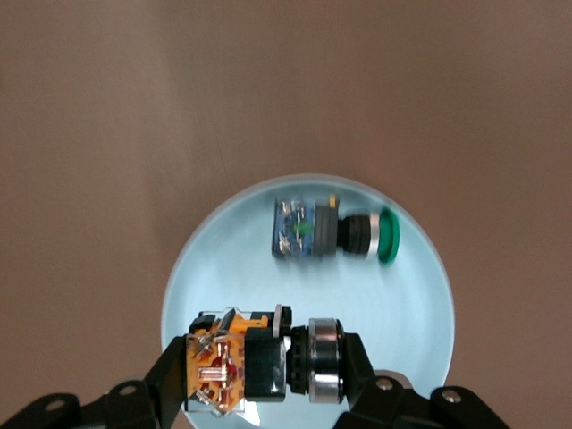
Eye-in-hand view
Can you see whether the surface at column 550, row 347 or the small orange-bodied push-button switch @ column 259, row 361 is farther from the camera? Answer in a sentence.
Comparing the small orange-bodied push-button switch @ column 259, row 361 and the surface at column 550, row 347, the more distant object is the surface at column 550, row 347.
Tell me the distance between the camera and the pale blue round plate @ column 411, row 314. Answer in a sentence.
The pale blue round plate @ column 411, row 314 appears at a camera distance of 9.3 inches.
Camera-to-surface at column 221, row 227 range? Answer in a sentence.
The surface at column 221, row 227 is at a depth of 8.8 inches.
Find the distance between the pale blue round plate @ column 411, row 314 and the surface at column 559, row 187. Reply in plain English.
Straight-line distance, the pale blue round plate @ column 411, row 314 to the surface at column 559, row 187: 6.1 inches.
How far do you reckon the small orange-bodied push-button switch @ column 259, row 361 is from the surface at column 333, row 105? Answer in a sentence.
From the small orange-bodied push-button switch @ column 259, row 361 to the surface at column 333, row 105 it is 7.4 inches.
Is the surface at column 66, row 299 nearer the camera than the surface at column 559, row 187 is?
yes
